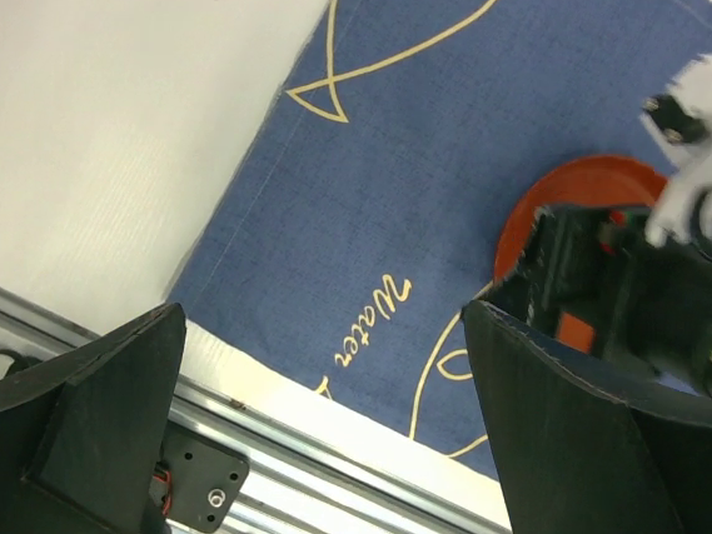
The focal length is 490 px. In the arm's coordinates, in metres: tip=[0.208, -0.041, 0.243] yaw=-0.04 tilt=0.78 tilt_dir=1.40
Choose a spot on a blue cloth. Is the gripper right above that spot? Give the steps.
Blue cloth: pixel (391, 169)
Going straight down, the gripper lands at: (288, 247)
Error right in the image ≈ 0.079 m
Error up in the image ≈ 0.059 m
Image right, in the arm's axes = (cos(yaw), sin(yaw)) = (cos(-0.04), sin(-0.04)) = (0.999, -0.040)
Image up, in the arm's axes = (-sin(yaw), cos(yaw)) = (0.040, 0.999)
Move = error right · image right + error up · image up = 0.079 · (0.999, -0.040) + 0.059 · (0.040, 0.999) = (0.081, 0.056) m
Target = tip + move = (0.208, -0.041) + (0.081, 0.056) = (0.289, 0.015) m
Length of the move = √(0.081² + 0.056²) = 0.098 m
Lined up (within 0.02 m)? 0.098 ≥ 0.02, so no
